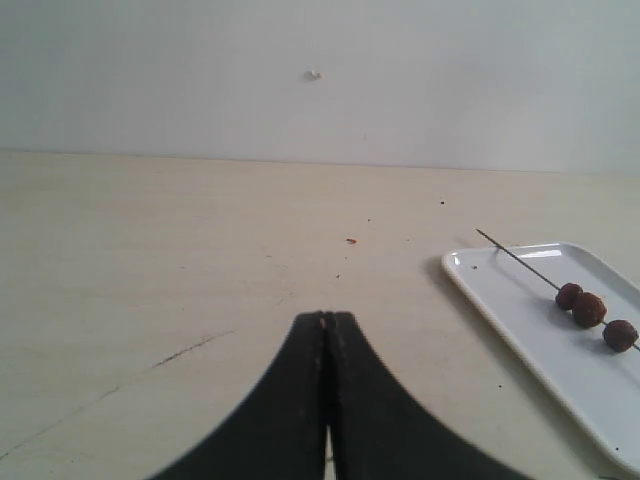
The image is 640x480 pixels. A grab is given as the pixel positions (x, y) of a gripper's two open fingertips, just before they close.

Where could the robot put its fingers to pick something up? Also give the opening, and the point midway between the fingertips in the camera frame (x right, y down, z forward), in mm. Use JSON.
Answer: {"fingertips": [[542, 303], [610, 319]], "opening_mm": 60, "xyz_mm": [238, 86, 458]}

